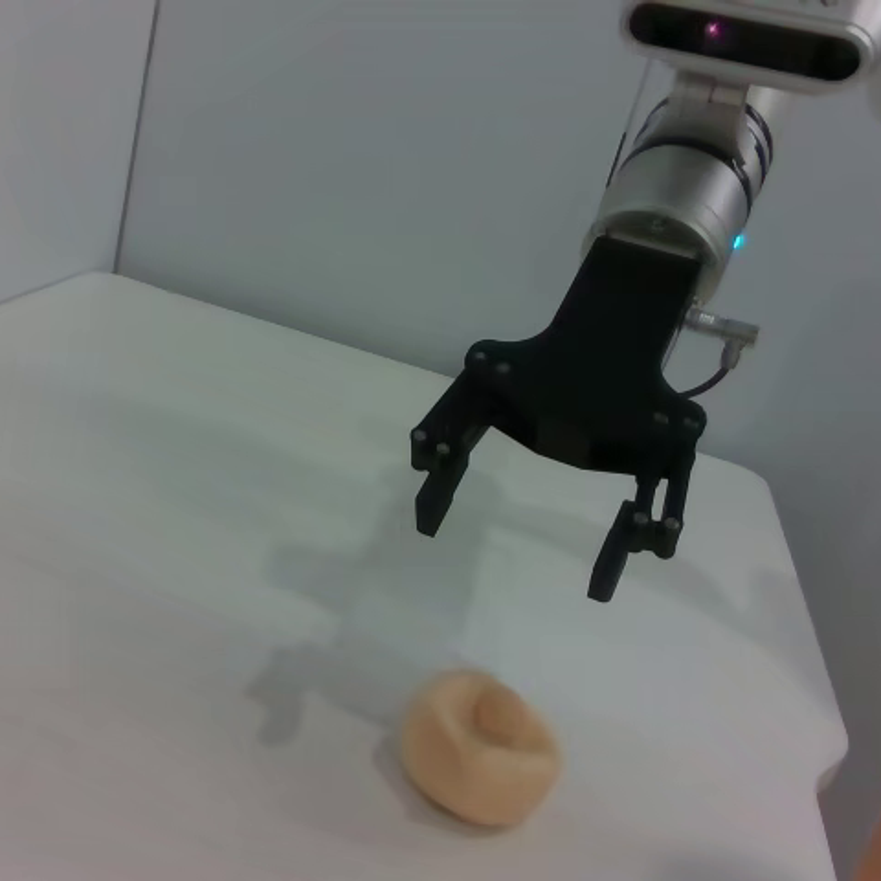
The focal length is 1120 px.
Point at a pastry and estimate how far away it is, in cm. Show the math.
Pixel: (479, 746)
Endpoints: (411, 699), (541, 800)
Apparent span = sqrt((541 - 411)**2 + (800 - 699)**2) = 165 px
True span ~ 6.1 cm
Depth = focal length * true span / apparent span = 1120 * 6.1 / 165 = 41.4 cm
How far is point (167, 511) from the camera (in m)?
0.59
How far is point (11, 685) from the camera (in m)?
0.43
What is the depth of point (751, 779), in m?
0.50
